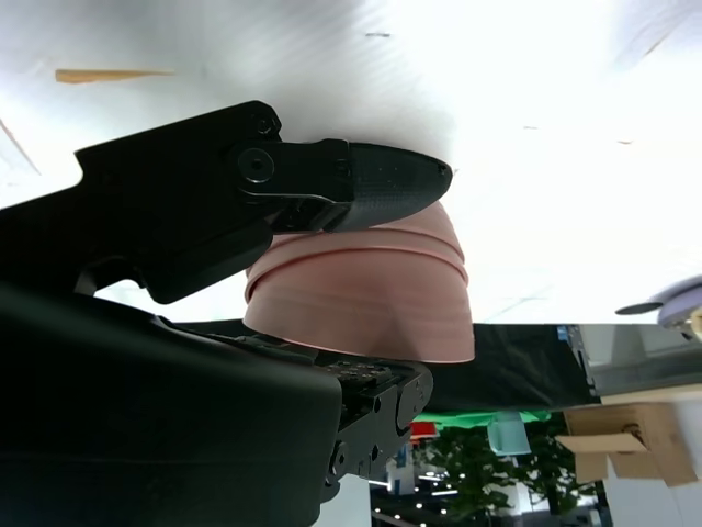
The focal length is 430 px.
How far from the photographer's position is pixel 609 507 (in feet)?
6.761

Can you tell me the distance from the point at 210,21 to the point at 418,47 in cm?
8.2

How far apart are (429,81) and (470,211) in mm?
140

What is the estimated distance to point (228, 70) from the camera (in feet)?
0.595

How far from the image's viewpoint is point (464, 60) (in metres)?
0.187

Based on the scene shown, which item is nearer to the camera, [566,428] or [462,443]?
[566,428]

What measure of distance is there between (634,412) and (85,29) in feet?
6.984

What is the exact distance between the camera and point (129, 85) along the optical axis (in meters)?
0.184

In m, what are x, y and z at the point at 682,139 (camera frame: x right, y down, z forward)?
(0.195, -0.075, 0.254)

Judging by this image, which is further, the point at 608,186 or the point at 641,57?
the point at 608,186

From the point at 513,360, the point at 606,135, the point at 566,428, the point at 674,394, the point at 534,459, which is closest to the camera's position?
the point at 606,135

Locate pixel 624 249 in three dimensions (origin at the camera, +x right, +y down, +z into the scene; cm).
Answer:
(26.4, -1.6, 41.8)

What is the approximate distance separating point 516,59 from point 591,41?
0.102ft

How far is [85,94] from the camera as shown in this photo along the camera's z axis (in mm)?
187

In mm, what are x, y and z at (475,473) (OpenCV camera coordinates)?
(956, 1632, 3387)

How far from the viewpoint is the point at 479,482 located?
3.385 m

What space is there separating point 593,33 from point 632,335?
1870 mm

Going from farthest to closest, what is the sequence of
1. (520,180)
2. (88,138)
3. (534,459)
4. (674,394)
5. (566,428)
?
1. (534,459)
2. (566,428)
3. (674,394)
4. (520,180)
5. (88,138)

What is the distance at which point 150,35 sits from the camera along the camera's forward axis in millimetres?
162

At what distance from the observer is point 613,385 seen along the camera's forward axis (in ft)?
5.558

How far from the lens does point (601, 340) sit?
68.06 inches

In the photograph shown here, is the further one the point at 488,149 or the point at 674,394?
the point at 674,394

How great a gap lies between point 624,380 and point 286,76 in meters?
1.934
